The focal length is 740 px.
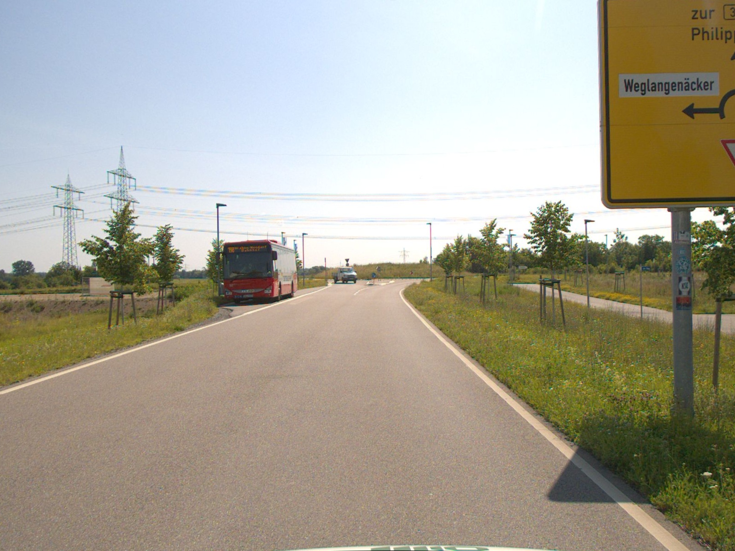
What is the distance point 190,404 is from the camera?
8.60m

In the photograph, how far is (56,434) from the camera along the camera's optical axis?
23.1ft

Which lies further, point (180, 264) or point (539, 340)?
point (180, 264)

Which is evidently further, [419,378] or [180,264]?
[180,264]

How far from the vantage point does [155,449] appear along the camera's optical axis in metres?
6.41

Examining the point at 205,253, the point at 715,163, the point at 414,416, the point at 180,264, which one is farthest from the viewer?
the point at 205,253

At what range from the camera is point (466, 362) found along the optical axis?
41.9 feet

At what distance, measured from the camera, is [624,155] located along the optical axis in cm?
861

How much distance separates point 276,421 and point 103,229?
17009mm

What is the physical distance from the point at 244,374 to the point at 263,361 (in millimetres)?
1652

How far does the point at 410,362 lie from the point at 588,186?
4855 mm

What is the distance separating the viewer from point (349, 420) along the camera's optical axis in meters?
7.63

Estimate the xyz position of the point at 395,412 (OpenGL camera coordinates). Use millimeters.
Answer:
(310, -1430, -8145)

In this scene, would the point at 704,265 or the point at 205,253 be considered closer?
the point at 704,265

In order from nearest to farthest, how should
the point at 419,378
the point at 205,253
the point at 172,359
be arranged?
the point at 419,378 < the point at 172,359 < the point at 205,253

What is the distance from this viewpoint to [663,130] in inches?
338

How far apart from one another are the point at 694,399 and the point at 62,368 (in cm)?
947

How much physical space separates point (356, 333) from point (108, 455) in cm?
1257

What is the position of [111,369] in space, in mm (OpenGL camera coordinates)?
(-3963, -1394, -11612)

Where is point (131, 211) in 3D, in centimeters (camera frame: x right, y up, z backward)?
(-737, 190, -2343)

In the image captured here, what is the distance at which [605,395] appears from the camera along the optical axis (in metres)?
7.67

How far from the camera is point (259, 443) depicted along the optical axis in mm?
6617

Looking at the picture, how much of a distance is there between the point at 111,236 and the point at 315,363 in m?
13.1
